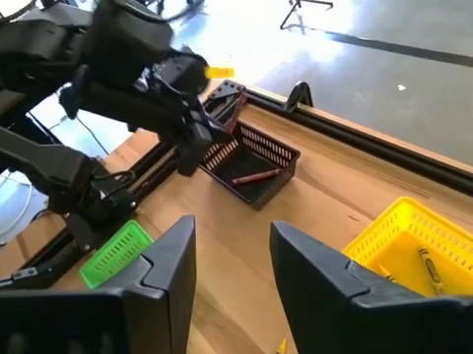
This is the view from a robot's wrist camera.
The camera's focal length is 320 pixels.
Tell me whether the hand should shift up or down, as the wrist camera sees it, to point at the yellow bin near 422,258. down
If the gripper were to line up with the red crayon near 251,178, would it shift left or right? right
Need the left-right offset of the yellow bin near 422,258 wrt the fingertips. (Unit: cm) right 24.1
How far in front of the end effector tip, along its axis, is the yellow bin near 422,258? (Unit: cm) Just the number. 22.4
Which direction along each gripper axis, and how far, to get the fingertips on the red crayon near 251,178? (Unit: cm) right 5.8, down 13.4, forward 40.4
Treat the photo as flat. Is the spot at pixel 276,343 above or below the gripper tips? below
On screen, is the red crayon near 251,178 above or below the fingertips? above
